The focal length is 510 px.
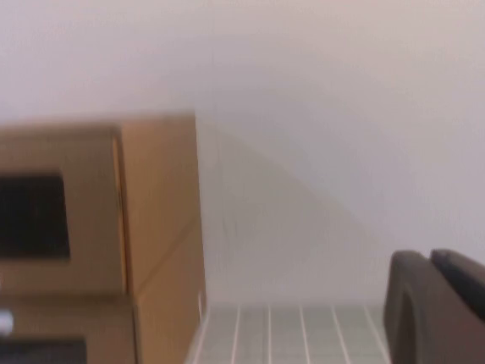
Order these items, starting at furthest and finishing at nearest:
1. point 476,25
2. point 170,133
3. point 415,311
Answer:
1. point 476,25
2. point 170,133
3. point 415,311

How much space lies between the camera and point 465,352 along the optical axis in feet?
0.218

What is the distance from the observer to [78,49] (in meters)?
0.786

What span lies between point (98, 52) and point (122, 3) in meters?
0.082

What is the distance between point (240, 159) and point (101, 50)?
270 mm

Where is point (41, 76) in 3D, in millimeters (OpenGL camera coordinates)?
(-313, 165, -797)

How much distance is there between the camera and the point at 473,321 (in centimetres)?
7.9

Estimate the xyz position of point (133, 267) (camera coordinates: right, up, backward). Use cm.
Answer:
(-9.7, -7.6, -45.5)

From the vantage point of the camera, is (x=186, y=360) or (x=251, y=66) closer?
(x=186, y=360)

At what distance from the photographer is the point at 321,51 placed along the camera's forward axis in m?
0.753

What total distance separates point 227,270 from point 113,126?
1.442 ft

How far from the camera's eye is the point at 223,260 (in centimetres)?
81.6

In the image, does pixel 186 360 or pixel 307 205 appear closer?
pixel 186 360

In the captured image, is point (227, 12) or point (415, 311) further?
point (227, 12)

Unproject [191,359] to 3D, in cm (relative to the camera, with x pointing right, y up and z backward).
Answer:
(-6.4, -22.1, -63.5)

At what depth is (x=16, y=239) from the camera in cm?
44.6

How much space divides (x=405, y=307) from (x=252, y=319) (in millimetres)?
674

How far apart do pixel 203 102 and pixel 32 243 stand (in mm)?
398

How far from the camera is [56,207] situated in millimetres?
436

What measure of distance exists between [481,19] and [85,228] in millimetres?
617

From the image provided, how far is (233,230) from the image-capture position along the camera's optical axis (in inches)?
31.78

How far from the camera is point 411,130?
0.761 m

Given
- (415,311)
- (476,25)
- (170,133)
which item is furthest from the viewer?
(476,25)
